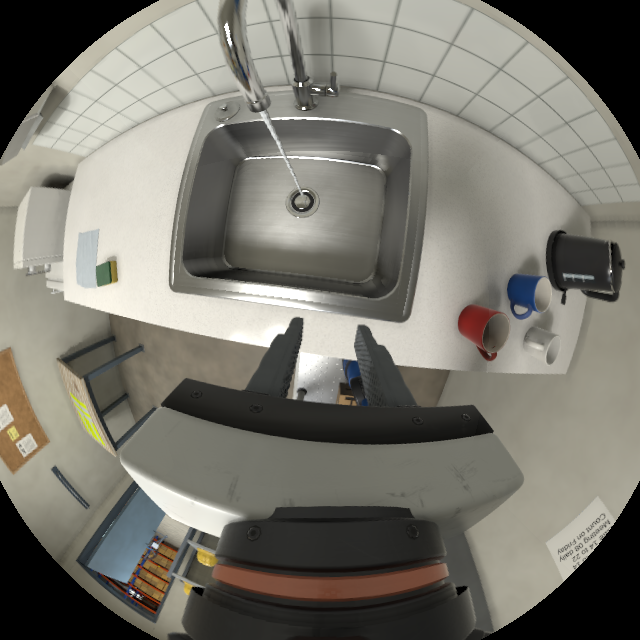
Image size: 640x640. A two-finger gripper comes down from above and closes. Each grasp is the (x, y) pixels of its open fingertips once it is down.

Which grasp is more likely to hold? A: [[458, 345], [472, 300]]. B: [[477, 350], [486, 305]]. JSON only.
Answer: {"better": "B", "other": "misses"}

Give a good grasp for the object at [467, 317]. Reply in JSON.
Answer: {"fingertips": [[478, 349], [495, 307]]}

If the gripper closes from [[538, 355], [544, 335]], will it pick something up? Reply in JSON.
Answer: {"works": false, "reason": "too_narrow"}

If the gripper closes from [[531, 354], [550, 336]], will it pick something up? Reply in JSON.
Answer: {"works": false, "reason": "slips"}

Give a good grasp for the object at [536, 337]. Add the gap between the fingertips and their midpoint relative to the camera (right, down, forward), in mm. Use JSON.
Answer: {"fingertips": [[535, 361], [546, 328]], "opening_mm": 87, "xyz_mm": [552, 63, 330]}

